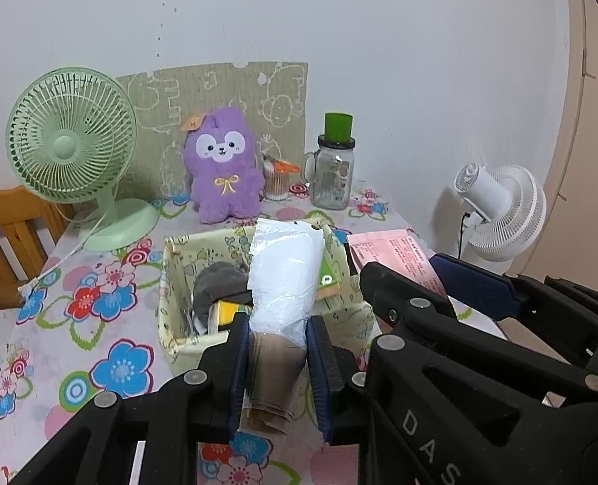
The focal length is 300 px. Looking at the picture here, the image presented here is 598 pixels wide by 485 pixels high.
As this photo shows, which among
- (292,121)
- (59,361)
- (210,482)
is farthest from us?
(292,121)

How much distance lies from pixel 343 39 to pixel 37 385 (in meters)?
0.799

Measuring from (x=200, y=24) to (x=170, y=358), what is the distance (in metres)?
0.569

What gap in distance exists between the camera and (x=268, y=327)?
104mm

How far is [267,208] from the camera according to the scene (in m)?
0.589

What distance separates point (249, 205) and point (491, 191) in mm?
601

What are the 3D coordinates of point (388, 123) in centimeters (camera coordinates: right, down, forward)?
(22.4, -29.1, 66.6)

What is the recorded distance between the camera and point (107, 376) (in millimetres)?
262

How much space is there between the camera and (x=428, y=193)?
2.701 feet

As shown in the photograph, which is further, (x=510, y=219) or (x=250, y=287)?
(x=510, y=219)

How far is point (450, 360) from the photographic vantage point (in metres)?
0.063

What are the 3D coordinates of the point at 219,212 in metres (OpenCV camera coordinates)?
(-0.143, -0.055, 0.521)

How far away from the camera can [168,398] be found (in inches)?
2.39

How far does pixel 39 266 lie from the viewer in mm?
559

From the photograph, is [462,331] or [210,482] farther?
[210,482]

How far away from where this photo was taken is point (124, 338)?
0.311 metres

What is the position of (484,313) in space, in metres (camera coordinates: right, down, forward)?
(0.086, 0.032, 0.114)

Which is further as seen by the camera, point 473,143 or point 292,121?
point 473,143

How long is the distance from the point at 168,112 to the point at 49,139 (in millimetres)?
280

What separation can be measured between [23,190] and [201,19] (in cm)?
53.4

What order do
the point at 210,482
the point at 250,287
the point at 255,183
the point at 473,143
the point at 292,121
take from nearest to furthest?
1. the point at 250,287
2. the point at 210,482
3. the point at 255,183
4. the point at 292,121
5. the point at 473,143

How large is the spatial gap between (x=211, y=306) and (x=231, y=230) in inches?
3.98

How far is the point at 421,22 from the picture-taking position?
1.726 ft
